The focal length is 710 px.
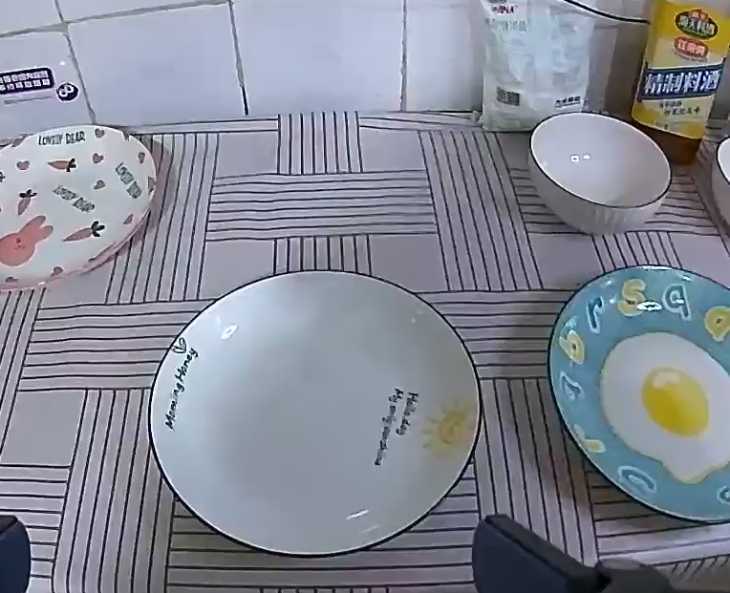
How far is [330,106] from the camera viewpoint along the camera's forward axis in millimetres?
627

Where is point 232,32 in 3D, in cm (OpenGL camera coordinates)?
(-10.1, 22.1, -55.8)

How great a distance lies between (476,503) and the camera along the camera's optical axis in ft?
1.329

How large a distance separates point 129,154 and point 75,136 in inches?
2.13

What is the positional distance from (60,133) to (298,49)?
0.218m

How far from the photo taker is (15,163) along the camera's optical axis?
0.578m

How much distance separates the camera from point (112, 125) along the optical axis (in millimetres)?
588

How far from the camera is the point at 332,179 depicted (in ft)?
1.923

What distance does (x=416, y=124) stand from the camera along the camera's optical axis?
0.638 m

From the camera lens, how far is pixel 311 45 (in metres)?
0.581

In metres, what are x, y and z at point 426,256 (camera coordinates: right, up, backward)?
(0.046, 0.030, -0.531)

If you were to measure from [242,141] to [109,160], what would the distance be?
118mm

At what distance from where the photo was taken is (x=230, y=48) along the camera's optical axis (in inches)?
22.32

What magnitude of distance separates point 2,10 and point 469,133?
0.412 meters

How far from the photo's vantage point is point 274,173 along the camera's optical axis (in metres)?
0.591

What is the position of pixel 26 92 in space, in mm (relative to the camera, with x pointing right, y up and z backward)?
(-278, 184, -542)
